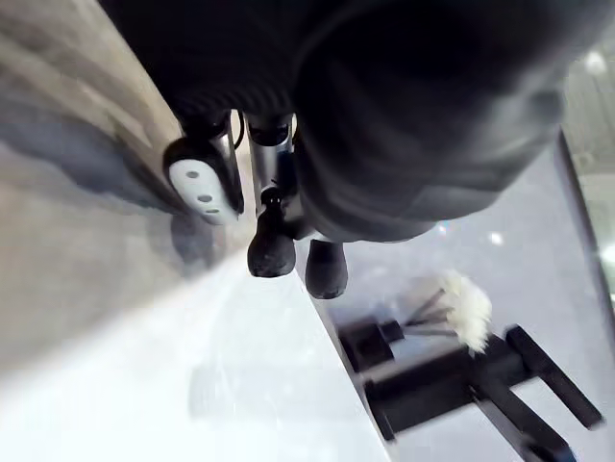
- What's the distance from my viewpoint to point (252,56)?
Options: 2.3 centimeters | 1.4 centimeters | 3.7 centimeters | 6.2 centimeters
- 6.2 centimeters
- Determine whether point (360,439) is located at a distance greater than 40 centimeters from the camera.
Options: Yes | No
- No
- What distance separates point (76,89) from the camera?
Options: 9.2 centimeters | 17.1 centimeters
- 9.2 centimeters
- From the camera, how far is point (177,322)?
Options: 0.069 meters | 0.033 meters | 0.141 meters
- 0.141 meters
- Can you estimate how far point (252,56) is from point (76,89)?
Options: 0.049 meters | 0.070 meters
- 0.070 meters
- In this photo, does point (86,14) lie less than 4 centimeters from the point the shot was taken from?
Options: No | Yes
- No
